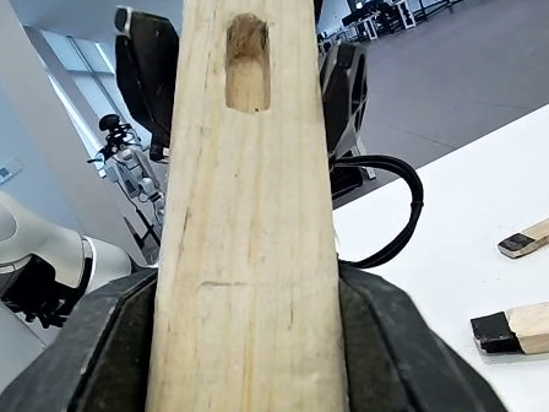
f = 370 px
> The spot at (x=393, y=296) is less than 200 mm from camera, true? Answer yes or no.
Yes
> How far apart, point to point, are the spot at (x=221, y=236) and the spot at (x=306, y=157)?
29 mm
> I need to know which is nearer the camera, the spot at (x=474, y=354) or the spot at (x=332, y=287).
The spot at (x=332, y=287)
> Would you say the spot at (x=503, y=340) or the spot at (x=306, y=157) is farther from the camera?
The spot at (x=503, y=340)
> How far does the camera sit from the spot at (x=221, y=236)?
82 mm
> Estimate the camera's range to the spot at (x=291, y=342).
71 mm
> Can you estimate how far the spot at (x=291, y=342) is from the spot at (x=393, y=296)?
22 mm
